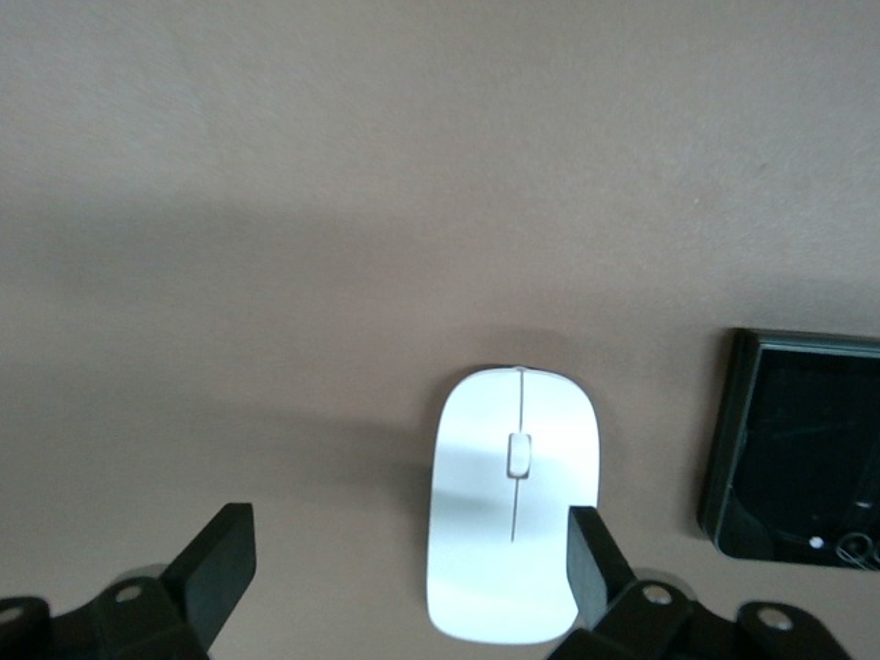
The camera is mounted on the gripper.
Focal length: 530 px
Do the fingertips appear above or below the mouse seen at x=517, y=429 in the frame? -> below
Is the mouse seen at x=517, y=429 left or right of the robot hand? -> right
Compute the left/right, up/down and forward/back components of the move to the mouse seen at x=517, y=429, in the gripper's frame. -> right: 35 mm, then up: 29 mm, then forward: 17 mm
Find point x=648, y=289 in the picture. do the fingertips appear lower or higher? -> lower
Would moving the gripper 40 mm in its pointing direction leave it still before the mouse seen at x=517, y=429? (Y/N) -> N
